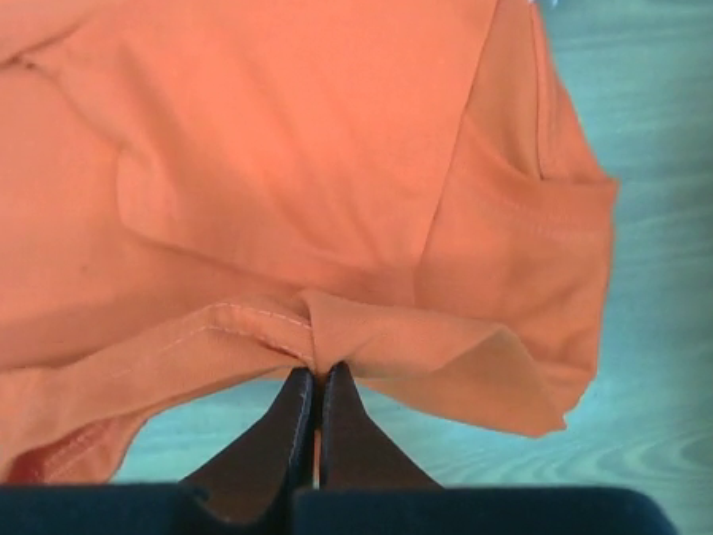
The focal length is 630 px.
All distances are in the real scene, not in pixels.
The estimated distance from pixel (442, 70) to pixel (662, 102) is 10.0 centimetres.
From the viewpoint of this photo, pixel (62, 103) is 26.2 centimetres away.
From the lens, pixel (662, 102) is about 28.0 centimetres away.
distance from pixel (62, 103) to pixel (551, 345) is roughly 23.7 centimetres
